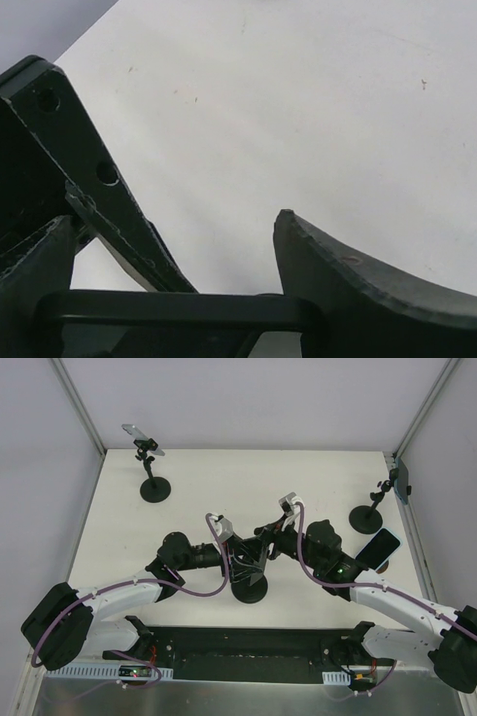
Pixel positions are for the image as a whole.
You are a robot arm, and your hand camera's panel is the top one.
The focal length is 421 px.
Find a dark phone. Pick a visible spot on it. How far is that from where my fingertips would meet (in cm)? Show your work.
Where the fingertips would meet: pixel (179, 220), depth: about 14.9 cm
Dark phone: pixel (179, 308), depth: about 9.4 cm
Ahead = object depth - fingertip depth = 9.4 - 14.9 = -5.5 cm
Right of the fingertips: about 0.0 cm
Down from the fingertips: about 1.3 cm
Straight-line distance = sqrt(ahead^2 + right^2 + down^2) = sqrt((-5.5)^2 + 0.0^2 + 1.3^2) = 5.7 cm
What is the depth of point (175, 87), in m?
0.510
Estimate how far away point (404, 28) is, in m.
0.408
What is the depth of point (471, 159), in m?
0.326
